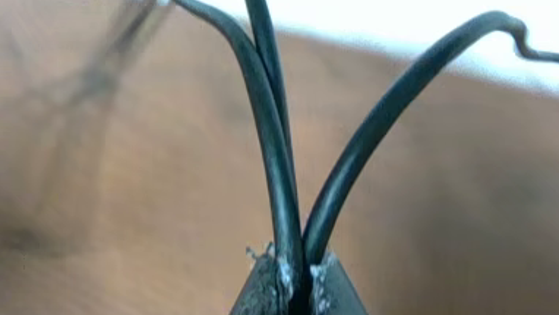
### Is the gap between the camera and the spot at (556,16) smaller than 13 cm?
No

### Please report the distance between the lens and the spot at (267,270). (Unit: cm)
Along the camera's viewing axis, the spot at (267,270) is 9.0 cm out.

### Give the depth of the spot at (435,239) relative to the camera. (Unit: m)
The spot at (435,239) lies at roughly 0.278 m from the camera.

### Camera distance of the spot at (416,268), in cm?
The spot at (416,268) sits 27.0 cm from the camera.

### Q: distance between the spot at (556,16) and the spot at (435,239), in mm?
The straight-line distance between the spot at (556,16) and the spot at (435,239) is 163 mm.

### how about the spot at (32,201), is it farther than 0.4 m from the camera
No

